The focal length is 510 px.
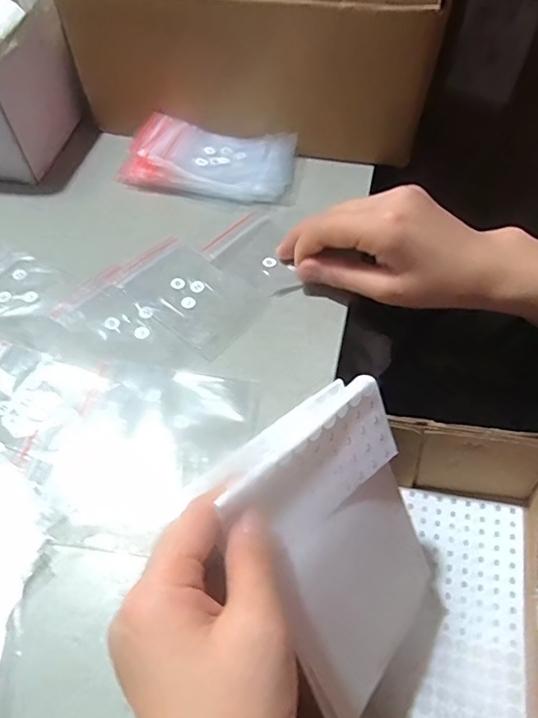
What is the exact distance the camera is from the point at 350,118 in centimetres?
44.2

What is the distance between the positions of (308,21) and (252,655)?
418mm

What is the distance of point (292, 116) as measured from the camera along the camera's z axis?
453mm

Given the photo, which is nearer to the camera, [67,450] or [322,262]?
[67,450]

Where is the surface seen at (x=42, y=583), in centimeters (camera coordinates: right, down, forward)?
(-12.2, 12.1, 26.6)

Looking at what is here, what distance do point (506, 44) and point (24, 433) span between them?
596mm

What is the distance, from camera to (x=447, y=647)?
0.387 metres

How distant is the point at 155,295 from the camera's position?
1.255 ft

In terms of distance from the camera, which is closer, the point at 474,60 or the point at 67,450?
the point at 67,450

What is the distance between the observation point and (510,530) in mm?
432

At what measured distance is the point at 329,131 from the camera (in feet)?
1.494

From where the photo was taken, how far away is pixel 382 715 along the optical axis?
1.178 feet

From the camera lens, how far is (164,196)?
1.466 ft

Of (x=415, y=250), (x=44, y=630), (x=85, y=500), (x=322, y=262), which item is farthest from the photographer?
(x=322, y=262)

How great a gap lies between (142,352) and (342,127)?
0.267 meters

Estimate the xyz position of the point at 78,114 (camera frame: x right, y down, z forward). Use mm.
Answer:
(-180, -230, 483)

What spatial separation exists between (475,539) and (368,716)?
0.541 ft

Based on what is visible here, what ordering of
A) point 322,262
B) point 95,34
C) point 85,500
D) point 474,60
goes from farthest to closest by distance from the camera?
point 474,60 → point 95,34 → point 322,262 → point 85,500

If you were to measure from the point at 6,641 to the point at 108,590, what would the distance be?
5.4cm

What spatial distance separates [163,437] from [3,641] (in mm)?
134

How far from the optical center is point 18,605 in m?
0.261

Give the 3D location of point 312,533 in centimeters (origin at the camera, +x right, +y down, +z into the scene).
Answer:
(2.4, 9.7, 27.8)

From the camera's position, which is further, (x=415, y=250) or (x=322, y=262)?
(x=322, y=262)
